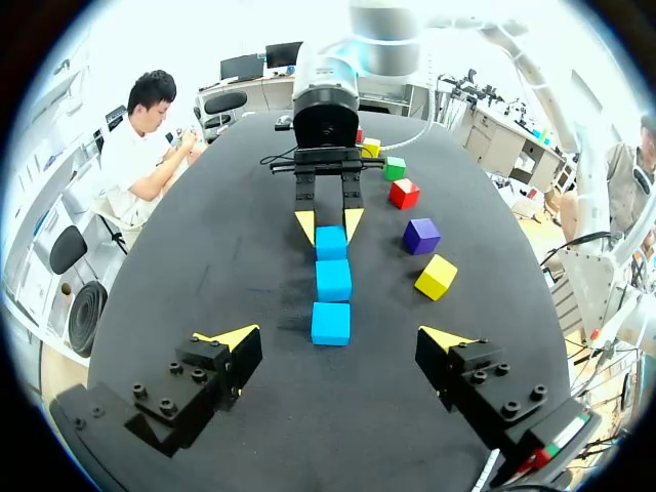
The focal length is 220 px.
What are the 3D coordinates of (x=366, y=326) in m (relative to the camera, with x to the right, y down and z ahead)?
(0.027, 0.072, 0.196)

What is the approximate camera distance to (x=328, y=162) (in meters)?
0.235

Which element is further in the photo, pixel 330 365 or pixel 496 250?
pixel 496 250

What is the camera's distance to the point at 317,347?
7.13 inches

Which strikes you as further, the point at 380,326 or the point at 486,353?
the point at 380,326

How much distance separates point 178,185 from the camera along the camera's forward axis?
332mm

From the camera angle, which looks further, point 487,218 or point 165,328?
point 487,218

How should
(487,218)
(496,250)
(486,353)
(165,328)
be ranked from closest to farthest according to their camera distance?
(486,353) → (165,328) → (496,250) → (487,218)

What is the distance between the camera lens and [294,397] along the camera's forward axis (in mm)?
152

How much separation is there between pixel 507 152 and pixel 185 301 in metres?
2.254

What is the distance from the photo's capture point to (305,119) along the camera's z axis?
0.183 meters

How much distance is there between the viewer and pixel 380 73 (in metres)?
0.205

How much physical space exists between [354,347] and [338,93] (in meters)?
0.242

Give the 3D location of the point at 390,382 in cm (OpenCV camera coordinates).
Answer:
(4.6, 11.7, 16.2)

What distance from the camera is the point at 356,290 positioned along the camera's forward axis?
21.9 cm

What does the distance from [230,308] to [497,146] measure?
211.5cm

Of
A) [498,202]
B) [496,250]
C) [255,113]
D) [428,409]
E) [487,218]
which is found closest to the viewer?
[428,409]

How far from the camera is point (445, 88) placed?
171.6cm

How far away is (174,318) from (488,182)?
603mm

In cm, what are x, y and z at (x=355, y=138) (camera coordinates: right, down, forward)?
(1.9, -12.5, 21.9)

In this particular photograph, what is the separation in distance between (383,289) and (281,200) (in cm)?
19.0

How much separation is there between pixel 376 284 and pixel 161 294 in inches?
10.25

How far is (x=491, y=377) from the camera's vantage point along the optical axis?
2.00 inches
